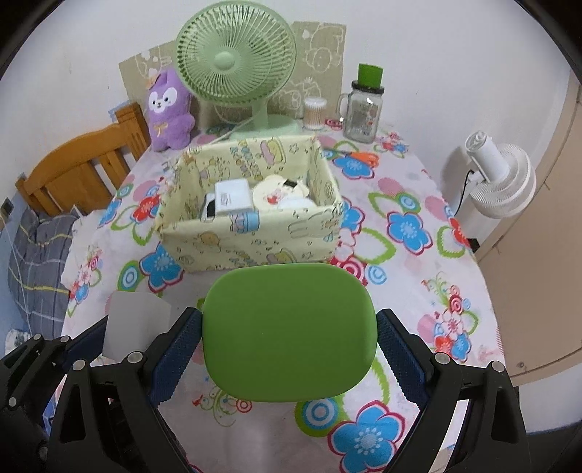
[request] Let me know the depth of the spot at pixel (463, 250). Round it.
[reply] 29 centimeters.
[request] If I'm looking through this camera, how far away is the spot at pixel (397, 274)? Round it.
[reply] Maybe 27 centimeters.
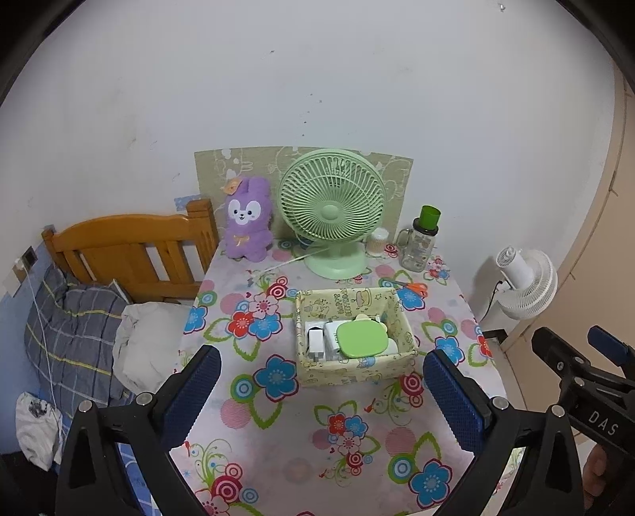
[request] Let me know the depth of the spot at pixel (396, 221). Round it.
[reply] 72 centimeters.
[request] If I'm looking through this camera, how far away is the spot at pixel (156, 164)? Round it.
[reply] Maybe 53 centimeters.
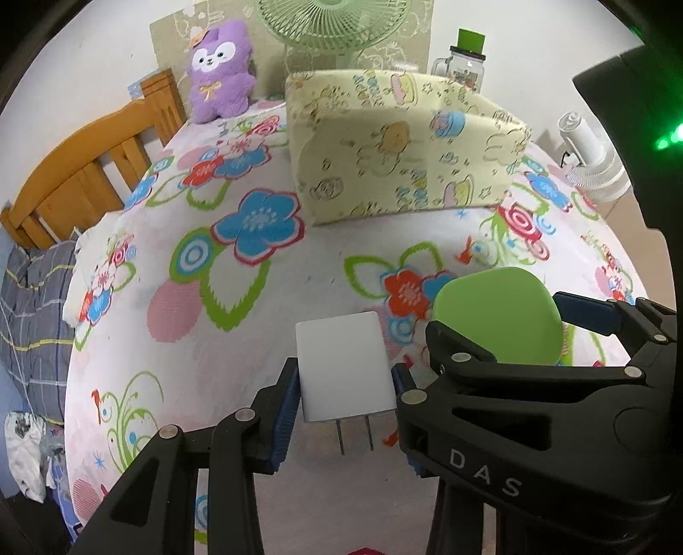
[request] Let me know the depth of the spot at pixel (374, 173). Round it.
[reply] 17 centimeters.
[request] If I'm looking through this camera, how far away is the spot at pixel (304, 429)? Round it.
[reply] Maybe 14 centimeters.
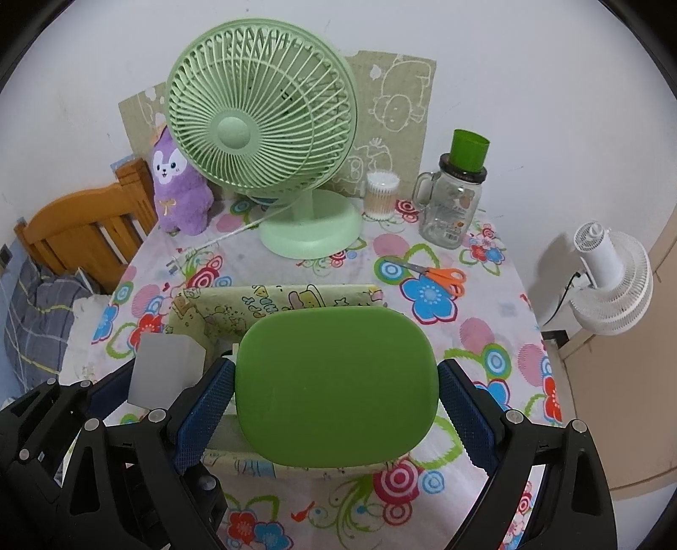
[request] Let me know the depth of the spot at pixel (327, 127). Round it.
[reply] 20 centimeters.
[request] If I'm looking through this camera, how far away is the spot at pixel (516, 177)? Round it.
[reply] Maybe 42 centimeters.
